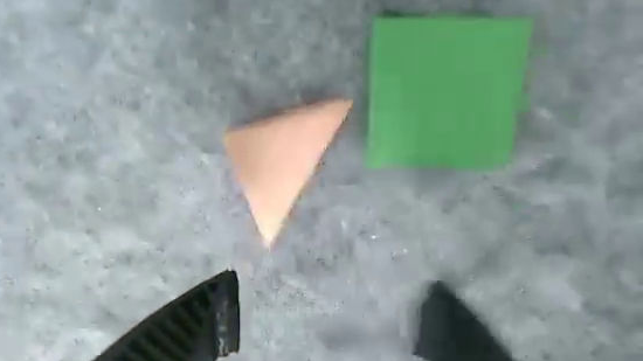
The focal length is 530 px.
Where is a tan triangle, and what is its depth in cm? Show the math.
Position in the image: (281, 159)
Endpoints: (233, 128), (313, 175)
Size in pixels = sqrt((313 - 233)**2 + (175 - 128)**2) = 93 px
True size ~ 2.5 cm
Depth = focal length * true size / size in pixels = 530 * 2.5 / 93 = 14.2 cm
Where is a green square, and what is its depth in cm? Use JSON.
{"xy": [447, 92], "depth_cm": 12.8}
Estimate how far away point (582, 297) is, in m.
0.157
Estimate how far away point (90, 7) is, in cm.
13.4
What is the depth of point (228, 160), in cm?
14.7
